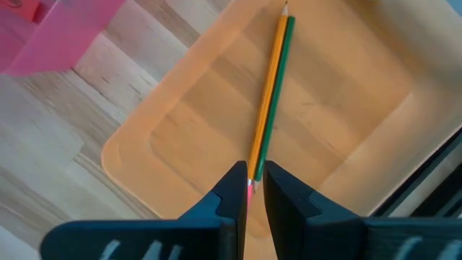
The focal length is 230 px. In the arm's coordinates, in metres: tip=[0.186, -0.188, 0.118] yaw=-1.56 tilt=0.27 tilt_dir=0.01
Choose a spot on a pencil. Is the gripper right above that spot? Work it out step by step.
Pencil: pixel (266, 101)
Where the gripper would land: (245, 138)
Error right in the image ≈ 0.019 m
Error up in the image ≈ 0.037 m
Image right, in the arm's axes = (cos(yaw), sin(yaw)) = (cos(-1.56), sin(-1.56)) = (0.011, -1.000)
Image up, in the arm's axes = (-sin(yaw), cos(yaw)) = (1.000, 0.011)
Move = error right × image right + error up × image up = 0.019 × (0.011, -1.000) + 0.037 × (1.000, 0.011) = (0.037, -0.019) m
New position = tip + move = (0.186, -0.188) + (0.037, -0.019) = (0.223, -0.207) m
Length of the move = √(0.037² + (-0.019)²) = 0.042 m
Lined up (within 0.02 m)? 0.042 ≥ 0.02, so no
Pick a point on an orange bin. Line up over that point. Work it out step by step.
Orange bin: pixel (188, 94)
Where the gripper would land: (245, 138)
Error right in the image ≈ -0.058 m
Error up in the image ≈ 0.044 m
Image right, in the arm's axes = (cos(yaw), sin(yaw)) = (cos(-1.56), sin(-1.56)) = (0.011, -1.000)
Image up, in the arm's axes = (-sin(yaw), cos(yaw)) = (1.000, 0.011)
Move = error right × image right + error up × image up = -0.058 × (0.011, -1.000) + 0.044 × (1.000, 0.011) = (0.043, 0.058) m
New position = tip + move = (0.186, -0.188) + (0.043, 0.058) = (0.229, -0.130) m
Length of the move = √(0.043² + 0.058²) = 0.072 m
Lined up already (within 0.02 m)? 0.072 ≥ 0.02, so no
